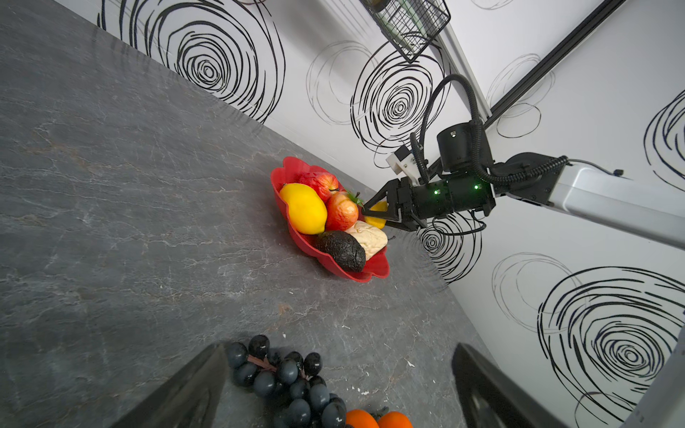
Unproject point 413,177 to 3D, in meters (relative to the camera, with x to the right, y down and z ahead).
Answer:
(0.135, -0.070, 0.444)

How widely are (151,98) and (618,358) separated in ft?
3.345

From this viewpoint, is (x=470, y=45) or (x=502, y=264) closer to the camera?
(x=470, y=45)

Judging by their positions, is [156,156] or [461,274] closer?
[156,156]

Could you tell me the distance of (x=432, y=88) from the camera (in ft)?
2.335

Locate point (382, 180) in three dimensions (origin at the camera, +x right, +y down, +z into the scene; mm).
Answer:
(158, -132, 905)

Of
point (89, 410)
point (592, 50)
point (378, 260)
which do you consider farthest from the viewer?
point (592, 50)

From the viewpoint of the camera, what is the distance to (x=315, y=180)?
40.3 centimetres

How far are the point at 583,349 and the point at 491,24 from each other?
790 mm

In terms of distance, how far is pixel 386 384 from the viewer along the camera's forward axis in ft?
1.037

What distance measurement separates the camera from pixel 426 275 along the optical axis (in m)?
0.674

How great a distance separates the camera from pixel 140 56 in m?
0.401

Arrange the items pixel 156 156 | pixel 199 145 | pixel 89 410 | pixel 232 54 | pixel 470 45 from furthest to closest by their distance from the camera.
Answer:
pixel 470 45 → pixel 232 54 → pixel 199 145 → pixel 156 156 → pixel 89 410

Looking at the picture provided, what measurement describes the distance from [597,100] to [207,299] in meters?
1.020

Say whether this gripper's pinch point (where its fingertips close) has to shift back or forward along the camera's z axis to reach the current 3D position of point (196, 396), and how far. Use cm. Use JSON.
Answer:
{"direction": "back", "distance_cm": 1.9}

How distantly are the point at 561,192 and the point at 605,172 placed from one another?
5.0 centimetres

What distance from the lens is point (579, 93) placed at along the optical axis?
2.282 feet

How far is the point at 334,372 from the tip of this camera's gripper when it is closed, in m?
0.213

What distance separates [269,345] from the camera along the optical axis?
0.219 m

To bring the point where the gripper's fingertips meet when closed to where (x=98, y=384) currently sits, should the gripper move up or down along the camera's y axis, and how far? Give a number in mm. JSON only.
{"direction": "down", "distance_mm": 47}

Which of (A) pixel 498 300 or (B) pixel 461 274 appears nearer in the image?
(A) pixel 498 300

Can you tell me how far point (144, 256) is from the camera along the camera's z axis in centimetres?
21.4

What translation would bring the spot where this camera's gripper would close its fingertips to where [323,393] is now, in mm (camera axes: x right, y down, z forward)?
(-13, 80, 97)

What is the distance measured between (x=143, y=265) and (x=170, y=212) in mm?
68

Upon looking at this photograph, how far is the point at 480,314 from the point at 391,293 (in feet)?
1.416

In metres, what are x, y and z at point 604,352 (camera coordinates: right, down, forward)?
(0.604, 0.286, 0.546)

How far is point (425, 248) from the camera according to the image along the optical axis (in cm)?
90.2
